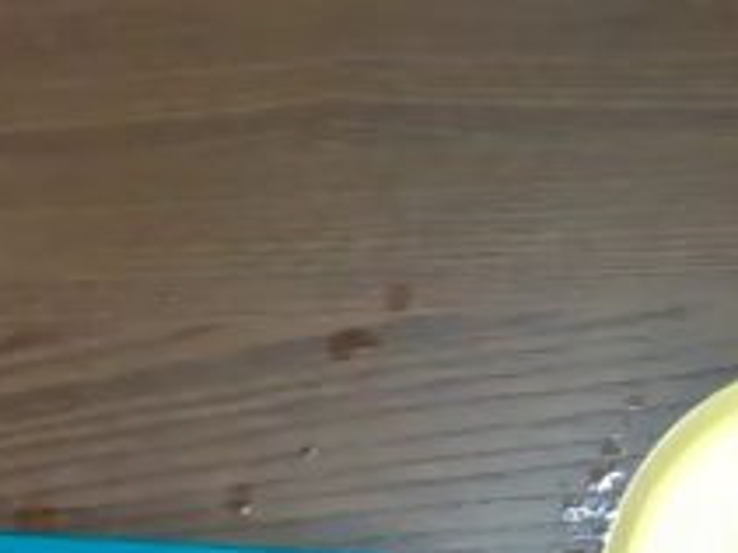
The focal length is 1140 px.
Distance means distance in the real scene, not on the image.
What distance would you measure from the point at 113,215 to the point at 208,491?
0.432ft

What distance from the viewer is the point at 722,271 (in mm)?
449

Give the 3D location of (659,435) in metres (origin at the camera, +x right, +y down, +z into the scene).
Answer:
(0.113, 0.062, 0.432)

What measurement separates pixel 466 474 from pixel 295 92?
19.0 centimetres

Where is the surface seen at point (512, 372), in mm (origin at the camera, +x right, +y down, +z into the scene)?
(58, 38, 453)

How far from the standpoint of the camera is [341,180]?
500mm

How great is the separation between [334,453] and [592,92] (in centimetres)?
18.9

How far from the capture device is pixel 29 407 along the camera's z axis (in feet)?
1.611

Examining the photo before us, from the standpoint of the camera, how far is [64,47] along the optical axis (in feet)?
1.819

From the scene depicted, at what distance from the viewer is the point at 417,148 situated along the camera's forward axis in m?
0.498

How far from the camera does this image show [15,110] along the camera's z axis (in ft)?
1.793

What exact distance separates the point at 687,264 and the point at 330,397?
15.4 cm

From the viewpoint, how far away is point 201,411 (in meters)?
0.476

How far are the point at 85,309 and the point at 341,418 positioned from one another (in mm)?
122

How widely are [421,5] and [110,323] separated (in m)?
0.196

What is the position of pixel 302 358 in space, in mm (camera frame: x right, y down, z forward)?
(-25, 33, 475)

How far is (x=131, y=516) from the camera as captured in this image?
1.529 ft

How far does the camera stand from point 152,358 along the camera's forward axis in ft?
1.602
